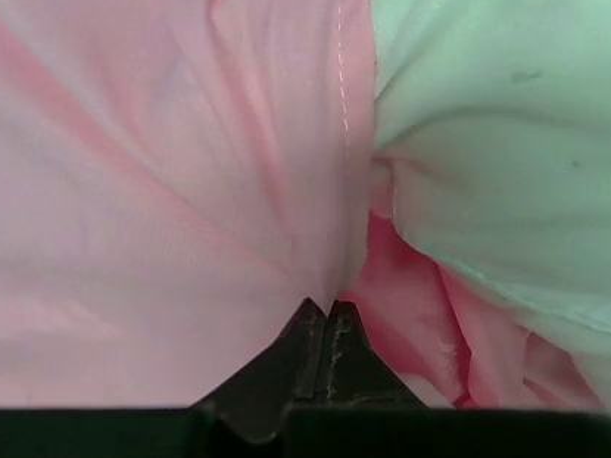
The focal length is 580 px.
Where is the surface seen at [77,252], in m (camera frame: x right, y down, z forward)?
(-0.080, 0.008, 0.212)

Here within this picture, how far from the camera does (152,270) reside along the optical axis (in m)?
0.21

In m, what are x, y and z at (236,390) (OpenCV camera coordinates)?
(-0.010, 0.024, 0.088)

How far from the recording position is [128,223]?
21.0 centimetres

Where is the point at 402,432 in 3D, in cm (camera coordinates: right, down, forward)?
(0.6, 1.2, 3.3)

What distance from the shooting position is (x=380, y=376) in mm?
92

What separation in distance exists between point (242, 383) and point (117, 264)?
0.13 metres

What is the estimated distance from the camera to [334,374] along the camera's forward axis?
0.09 meters

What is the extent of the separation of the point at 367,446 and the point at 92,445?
16 millimetres

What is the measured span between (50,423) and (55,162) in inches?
7.69

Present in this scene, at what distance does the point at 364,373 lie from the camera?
9.4cm

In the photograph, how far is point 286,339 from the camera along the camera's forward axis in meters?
0.11

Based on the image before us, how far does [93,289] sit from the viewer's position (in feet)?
0.69

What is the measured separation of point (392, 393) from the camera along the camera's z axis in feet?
0.28

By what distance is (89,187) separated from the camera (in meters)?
0.21

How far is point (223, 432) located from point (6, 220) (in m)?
0.20

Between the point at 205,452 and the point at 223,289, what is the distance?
16.3 centimetres
